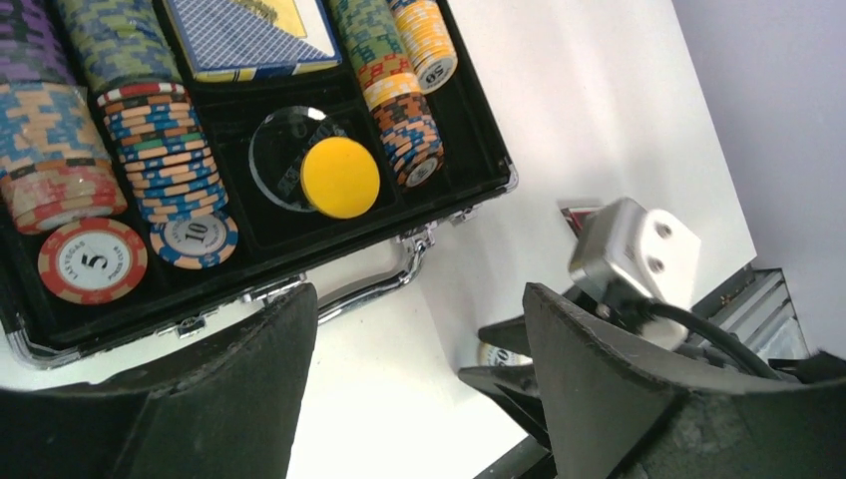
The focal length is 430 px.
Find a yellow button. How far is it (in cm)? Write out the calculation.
Position in the image: (339, 177)
Edge pixels: (340, 137), (340, 218)
Size in the image = 218 - 137 = 81 px
Real size: about 5.0 cm
Distance from the camera = focal length * real size / size in the image = 430 * 5.0 / 81 = 26.5 cm
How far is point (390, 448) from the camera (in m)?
0.277
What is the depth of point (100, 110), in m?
0.199
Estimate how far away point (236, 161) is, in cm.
24.9
